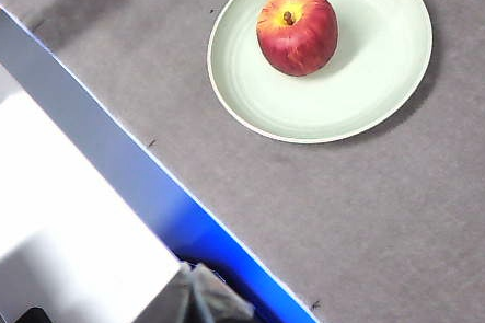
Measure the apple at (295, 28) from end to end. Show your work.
Actual size ≈ 7.4 cm
Edge pixels: (268, 1), (327, 60)
Apparent size = √((327 − 268)² + (60 − 1)²) = 83 px
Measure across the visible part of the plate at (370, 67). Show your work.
Actual size ≈ 20.2 cm
Edge pixels: (207, 48), (431, 48)
Apparent size = 431 − 207 = 224 px
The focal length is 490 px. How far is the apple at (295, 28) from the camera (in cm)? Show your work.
Depth = focal length × actual size / apparent size = 490 × 7.4 / 83 = 43.7 cm
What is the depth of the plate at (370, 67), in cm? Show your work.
Depth = focal length × actual size / apparent size = 490 × 20.2 / 224 = 44.2 cm
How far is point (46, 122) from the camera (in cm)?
53.5
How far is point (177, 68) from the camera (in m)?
0.516
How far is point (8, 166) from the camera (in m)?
0.526
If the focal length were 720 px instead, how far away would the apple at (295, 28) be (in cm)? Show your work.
Depth = focal length × actual size / apparent size = 720 × 7.4 / 83 = 64.2 cm
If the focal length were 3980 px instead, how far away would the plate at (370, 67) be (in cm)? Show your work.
Depth = focal length × actual size / apparent size = 3980 × 20.2 / 224 = 358.9 cm
